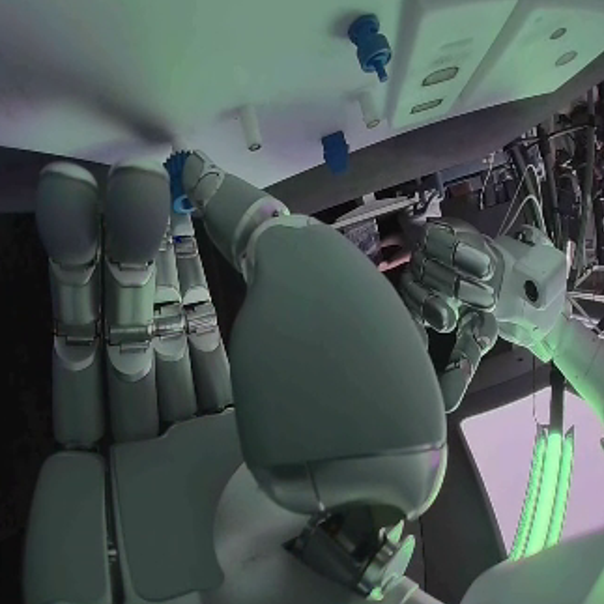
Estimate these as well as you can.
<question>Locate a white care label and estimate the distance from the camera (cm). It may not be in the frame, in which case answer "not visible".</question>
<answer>not visible</answer>
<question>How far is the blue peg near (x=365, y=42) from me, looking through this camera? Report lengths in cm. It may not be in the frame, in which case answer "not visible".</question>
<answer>7.7 cm</answer>
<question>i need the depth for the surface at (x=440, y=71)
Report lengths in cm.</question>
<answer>11.0 cm</answer>
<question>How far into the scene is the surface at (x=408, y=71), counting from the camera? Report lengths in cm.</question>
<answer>10.6 cm</answer>
